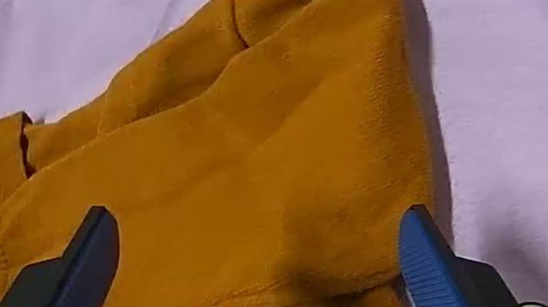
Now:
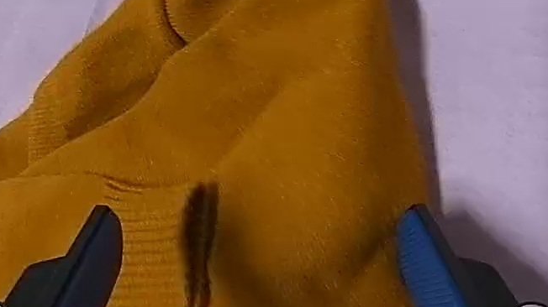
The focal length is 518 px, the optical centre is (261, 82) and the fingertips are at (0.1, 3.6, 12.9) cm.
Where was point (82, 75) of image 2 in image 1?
[158, 66]
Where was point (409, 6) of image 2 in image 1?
[423, 29]
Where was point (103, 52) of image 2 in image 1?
[179, 49]
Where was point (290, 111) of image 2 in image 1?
[328, 96]
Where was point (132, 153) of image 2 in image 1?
[193, 132]
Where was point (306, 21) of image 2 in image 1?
[344, 31]
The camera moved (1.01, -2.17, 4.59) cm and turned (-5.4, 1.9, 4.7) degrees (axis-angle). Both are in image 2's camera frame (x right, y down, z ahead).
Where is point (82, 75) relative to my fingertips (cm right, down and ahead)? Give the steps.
In image 1: (158, 66)
Lens distortion: too large to triangulate
Depth ~ 18.6 cm
Right of the camera ~ -6.7 cm
Down from the camera ~ -0.2 cm
Offset = (right, down, depth) - fingertips = (-6.7, -0.2, 18.6) - (0.1, 3.6, 12.9) = (-6.8, -3.8, 5.7) cm
Between the fingers? no
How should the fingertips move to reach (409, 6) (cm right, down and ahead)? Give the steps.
In image 1: (423, 29)
Lens distortion: small
Without the rotation = (423, 29) rotated by (5.4, -1.9, -4.7) degrees = (400, -33)
Disparity in y = -33 - 6 = -39 px
Pixels from centre = -33 - 82 = -115 px
Depth = (focal length * move down - pixels from centre * move ahead) / disparity = (518 * (-2.17) - (-115) * 4.59) / (-39) = (-1124.06 - (-527.85)) / (-39) = -596.21 / (-39) = 15.3 cm
Right of the camera ~ 4.5 cm
Down from the camera ~ -2.3 cm
Offset = (right, down, depth) - fingertips = (4.5, -2.3, 15.3) - (0.1, 3.6, 12.9) = (4.4, -5.9, 2.4) cm
Between the fingers? no
